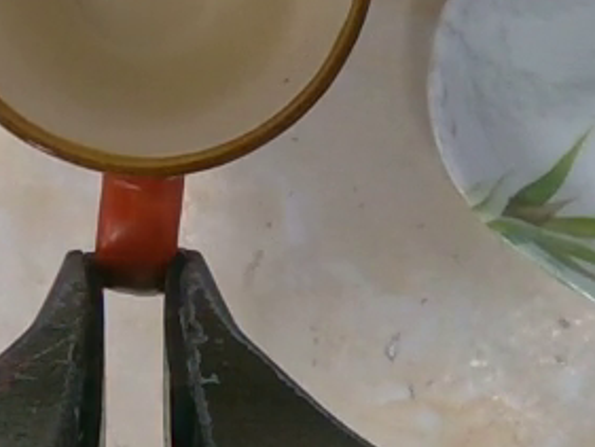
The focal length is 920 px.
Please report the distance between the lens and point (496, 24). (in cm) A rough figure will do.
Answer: approximately 21cm
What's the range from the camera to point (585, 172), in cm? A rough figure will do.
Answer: approximately 22cm
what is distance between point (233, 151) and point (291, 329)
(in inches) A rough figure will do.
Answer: approximately 4in
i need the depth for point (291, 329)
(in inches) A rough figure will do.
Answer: approximately 9in
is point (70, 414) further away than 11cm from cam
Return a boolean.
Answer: false
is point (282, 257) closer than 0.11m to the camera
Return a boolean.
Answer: false
